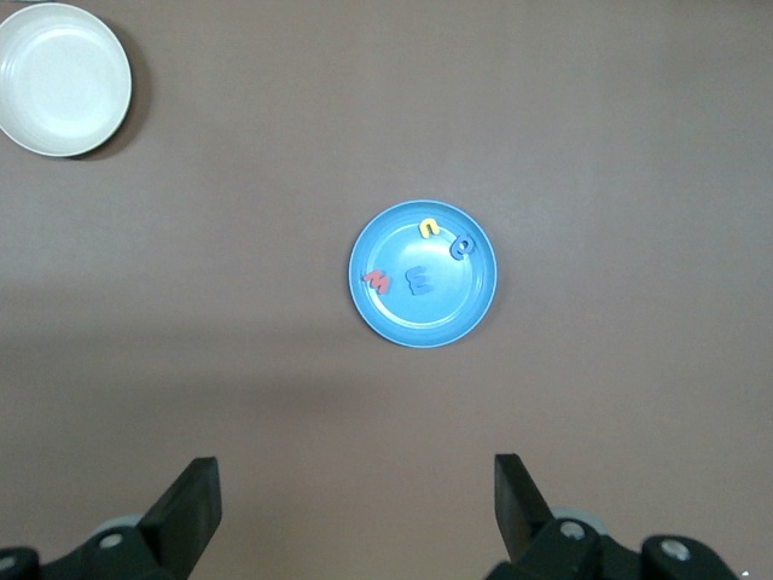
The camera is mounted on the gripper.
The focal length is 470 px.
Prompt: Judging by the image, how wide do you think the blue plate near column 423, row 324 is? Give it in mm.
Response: 201 millimetres

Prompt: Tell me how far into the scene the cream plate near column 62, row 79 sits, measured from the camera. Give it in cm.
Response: 63 centimetres

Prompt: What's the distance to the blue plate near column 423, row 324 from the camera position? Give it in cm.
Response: 65 centimetres

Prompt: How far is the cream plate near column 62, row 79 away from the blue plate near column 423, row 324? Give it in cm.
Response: 60 centimetres

